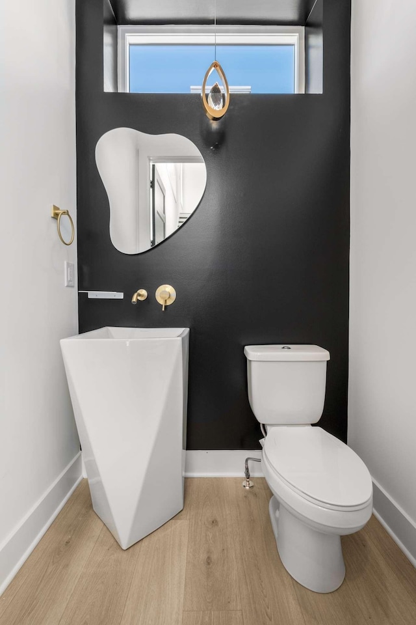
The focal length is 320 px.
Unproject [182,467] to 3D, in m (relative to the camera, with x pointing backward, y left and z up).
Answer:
(-1.40, 0.11, -0.68)

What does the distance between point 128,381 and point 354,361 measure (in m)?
1.15

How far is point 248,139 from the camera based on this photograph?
5.41ft

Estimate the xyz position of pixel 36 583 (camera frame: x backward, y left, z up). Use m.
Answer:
(-1.07, 0.58, -0.91)

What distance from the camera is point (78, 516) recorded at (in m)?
1.38

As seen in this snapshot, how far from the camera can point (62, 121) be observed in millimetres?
1514

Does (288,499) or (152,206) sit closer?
(288,499)

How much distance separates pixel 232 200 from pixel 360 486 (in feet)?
4.43

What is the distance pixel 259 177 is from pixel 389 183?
24.0 inches

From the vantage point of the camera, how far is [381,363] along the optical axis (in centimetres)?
140

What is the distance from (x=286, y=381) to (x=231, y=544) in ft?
2.23

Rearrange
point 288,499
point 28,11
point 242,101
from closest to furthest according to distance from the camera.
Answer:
point 288,499 < point 28,11 < point 242,101

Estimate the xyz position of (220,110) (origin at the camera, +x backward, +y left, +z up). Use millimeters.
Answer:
(-1563, -62, 993)

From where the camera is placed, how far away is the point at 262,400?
1.46 metres

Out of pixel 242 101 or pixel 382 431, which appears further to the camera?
pixel 242 101

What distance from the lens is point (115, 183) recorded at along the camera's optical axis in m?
1.68

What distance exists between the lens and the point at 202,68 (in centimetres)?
182

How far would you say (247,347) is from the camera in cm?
157

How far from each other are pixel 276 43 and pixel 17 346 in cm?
211

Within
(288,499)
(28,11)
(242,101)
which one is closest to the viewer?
(288,499)

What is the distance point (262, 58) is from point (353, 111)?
634 millimetres

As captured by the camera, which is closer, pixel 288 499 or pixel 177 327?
pixel 288 499

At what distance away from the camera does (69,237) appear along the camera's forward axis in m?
1.59
